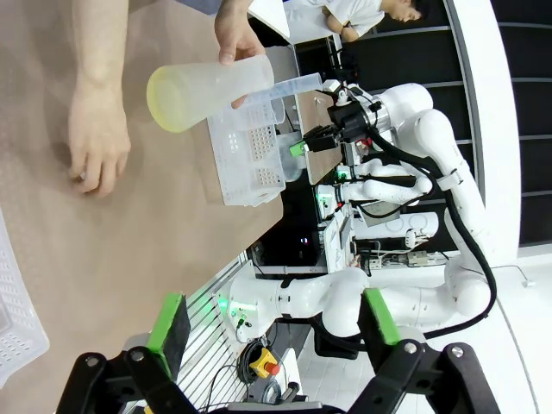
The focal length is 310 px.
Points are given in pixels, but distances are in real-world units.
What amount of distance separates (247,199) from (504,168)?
429.7cm

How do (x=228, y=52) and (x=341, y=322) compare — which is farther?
(x=341, y=322)

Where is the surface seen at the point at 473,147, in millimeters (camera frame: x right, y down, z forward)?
(2760, -913, 3673)

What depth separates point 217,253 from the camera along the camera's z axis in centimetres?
64.0

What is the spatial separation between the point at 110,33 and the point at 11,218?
0.230m

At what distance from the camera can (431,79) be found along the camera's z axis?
378.7 cm

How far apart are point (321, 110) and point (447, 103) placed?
108.68 inches

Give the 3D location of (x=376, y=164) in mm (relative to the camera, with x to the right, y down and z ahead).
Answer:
(865, -414, 2559)

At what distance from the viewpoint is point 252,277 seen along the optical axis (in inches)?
37.97

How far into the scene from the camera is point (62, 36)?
0.303 meters

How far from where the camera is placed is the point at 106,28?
0.862 ft

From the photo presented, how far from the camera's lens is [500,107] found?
3.236 meters

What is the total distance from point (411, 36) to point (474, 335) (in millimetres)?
3979

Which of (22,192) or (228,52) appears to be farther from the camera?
(228,52)

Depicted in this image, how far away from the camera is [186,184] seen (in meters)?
0.563

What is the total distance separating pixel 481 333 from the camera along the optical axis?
2.640m

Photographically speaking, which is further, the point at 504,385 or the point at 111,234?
the point at 504,385
